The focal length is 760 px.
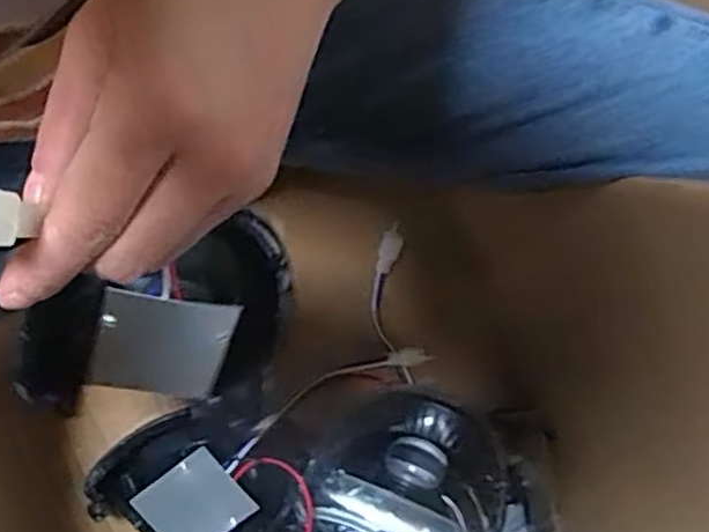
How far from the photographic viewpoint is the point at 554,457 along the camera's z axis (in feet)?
1.991

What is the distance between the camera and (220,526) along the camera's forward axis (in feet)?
1.753

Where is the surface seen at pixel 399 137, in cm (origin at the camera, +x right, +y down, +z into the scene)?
(2.0, -7.3, 46.1)

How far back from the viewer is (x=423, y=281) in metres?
0.609

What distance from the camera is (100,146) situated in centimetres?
18.0

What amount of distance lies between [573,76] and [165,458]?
35.9 centimetres

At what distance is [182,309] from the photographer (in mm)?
339

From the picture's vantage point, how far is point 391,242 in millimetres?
588

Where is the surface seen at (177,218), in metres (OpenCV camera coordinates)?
(-0.047, -0.012, 0.193)

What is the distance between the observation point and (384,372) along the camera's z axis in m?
0.619

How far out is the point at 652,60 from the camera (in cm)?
39.5

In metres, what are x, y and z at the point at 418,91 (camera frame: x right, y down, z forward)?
(0.028, -0.093, 0.441)

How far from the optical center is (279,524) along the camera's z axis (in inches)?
21.57
